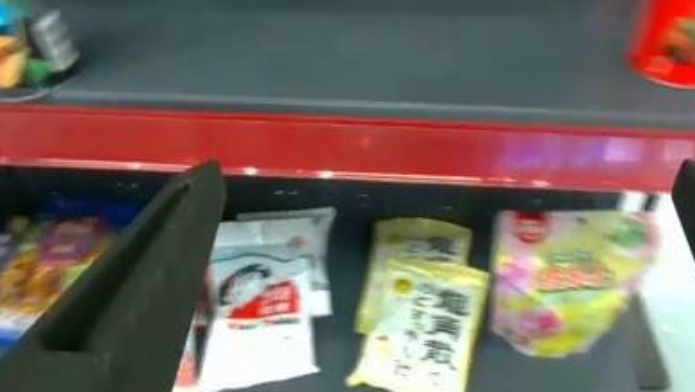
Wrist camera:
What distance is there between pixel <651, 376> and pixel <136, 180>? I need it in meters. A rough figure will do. 1.09 m
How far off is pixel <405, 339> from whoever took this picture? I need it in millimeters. 718 mm
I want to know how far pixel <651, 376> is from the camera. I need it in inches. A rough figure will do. 47 in
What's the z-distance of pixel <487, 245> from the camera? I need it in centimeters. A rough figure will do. 82 cm
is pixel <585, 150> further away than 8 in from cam yes
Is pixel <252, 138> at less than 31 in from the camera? yes
